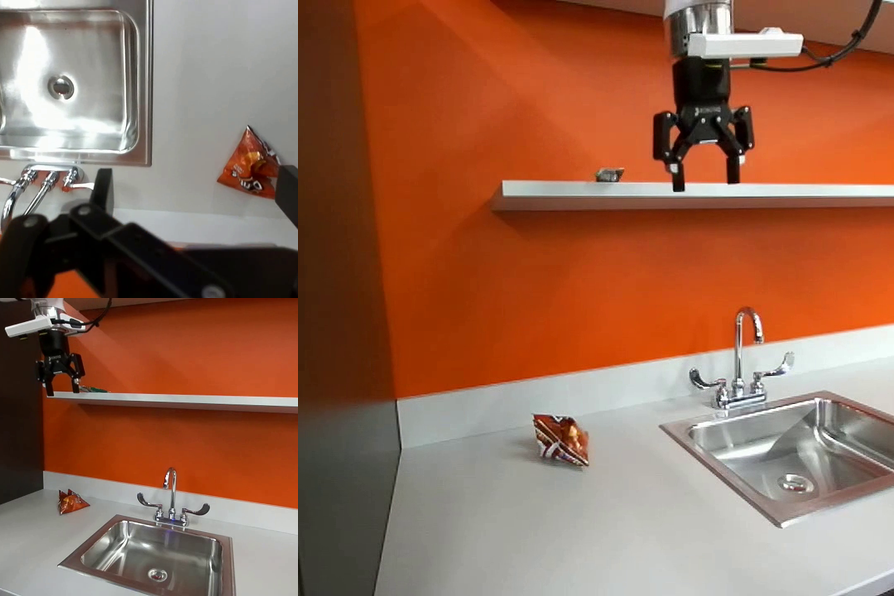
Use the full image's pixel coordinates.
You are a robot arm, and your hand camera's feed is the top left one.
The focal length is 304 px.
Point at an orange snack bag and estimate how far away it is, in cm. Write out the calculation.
Position in the image: (249, 166)
Edges: (243, 192), (269, 146)
Span in the image = √((269 - 243)² + (192 - 146)²) = 53 px
True span ≈ 11.0 cm
Depth = focal length × true span / span in the image = 304 × 11.0 / 53 = 63.1 cm
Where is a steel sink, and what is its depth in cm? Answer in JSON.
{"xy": [145, 102], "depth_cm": 64.5}
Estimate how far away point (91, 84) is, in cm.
73.5
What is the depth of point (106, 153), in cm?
71.5
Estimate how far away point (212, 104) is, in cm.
63.5
